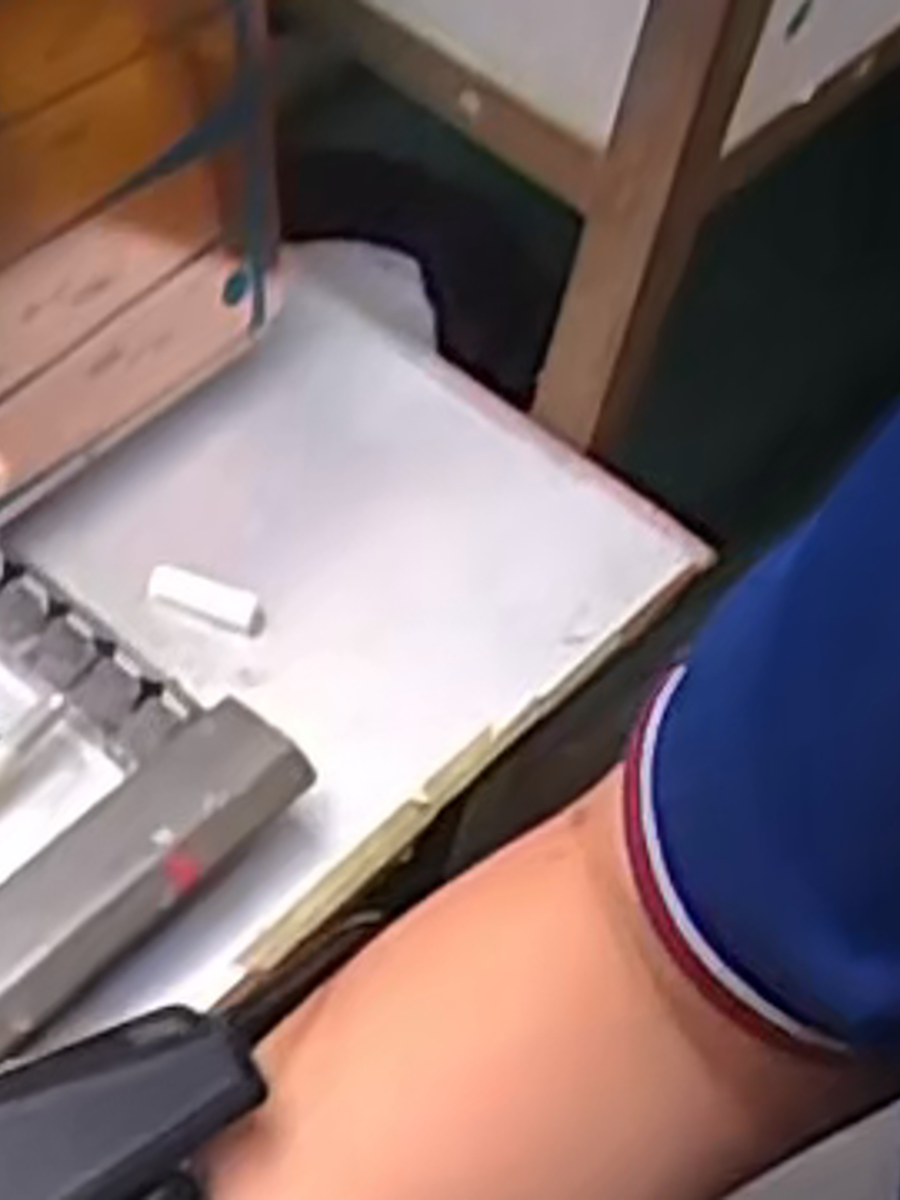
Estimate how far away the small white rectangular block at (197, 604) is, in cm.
68.1
